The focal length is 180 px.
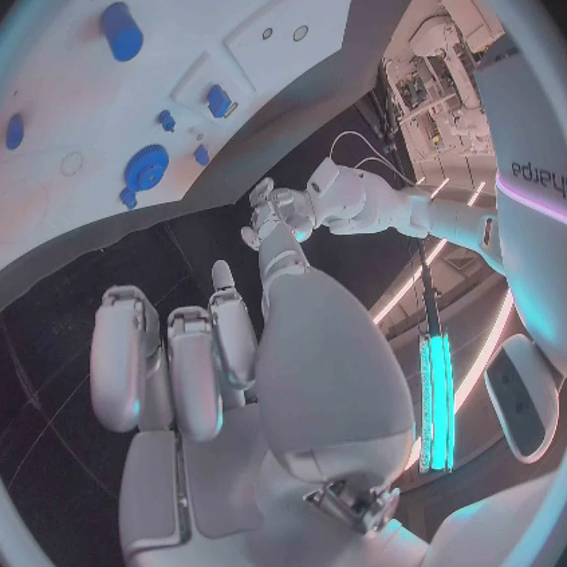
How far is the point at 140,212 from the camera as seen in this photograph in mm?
250

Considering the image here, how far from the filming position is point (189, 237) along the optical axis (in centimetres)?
85.7

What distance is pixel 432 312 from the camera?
1.806 ft

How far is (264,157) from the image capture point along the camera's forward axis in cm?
52.1

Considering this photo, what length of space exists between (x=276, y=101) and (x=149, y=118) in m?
0.228

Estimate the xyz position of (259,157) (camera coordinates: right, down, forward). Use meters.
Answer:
(-0.069, -0.302, 0.490)

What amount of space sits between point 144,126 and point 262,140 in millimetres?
316

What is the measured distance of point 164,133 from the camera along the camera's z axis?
15.8cm

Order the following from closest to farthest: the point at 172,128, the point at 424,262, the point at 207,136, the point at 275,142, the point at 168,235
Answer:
1. the point at 172,128
2. the point at 207,136
3. the point at 275,142
4. the point at 424,262
5. the point at 168,235

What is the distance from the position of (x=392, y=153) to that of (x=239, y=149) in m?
0.600

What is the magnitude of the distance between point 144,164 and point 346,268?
124.5 centimetres

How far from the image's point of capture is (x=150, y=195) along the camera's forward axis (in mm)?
237

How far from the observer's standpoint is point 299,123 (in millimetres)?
438

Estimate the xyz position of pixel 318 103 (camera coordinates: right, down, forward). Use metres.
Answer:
(0.093, -0.369, 0.377)

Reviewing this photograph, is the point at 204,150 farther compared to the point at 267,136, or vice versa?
the point at 267,136

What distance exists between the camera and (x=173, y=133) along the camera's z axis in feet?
0.558

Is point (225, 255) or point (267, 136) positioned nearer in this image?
point (267, 136)

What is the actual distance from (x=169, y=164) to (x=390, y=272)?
152.4cm

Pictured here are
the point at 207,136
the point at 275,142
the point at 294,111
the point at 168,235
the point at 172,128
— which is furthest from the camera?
the point at 168,235

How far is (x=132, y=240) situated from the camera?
24.01 inches

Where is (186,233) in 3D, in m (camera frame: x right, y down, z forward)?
(-0.499, -0.212, 0.849)

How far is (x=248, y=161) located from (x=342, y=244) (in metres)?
0.870

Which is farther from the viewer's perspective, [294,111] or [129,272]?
[129,272]
